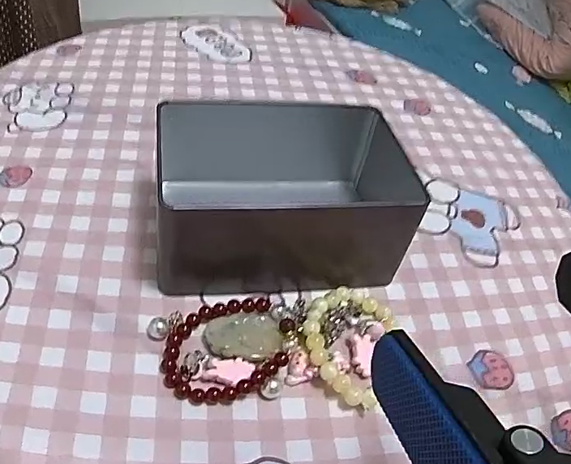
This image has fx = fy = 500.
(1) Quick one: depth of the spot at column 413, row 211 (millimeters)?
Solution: Roughly 261 millimeters
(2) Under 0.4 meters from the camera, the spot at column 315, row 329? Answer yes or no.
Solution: Yes
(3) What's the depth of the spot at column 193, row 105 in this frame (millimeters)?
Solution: Roughly 291 millimeters
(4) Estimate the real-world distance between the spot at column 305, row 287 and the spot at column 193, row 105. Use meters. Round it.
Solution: Roughly 0.13 meters
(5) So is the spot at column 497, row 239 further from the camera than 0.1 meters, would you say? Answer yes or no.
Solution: Yes
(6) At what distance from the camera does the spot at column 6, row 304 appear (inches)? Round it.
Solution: Roughly 10 inches
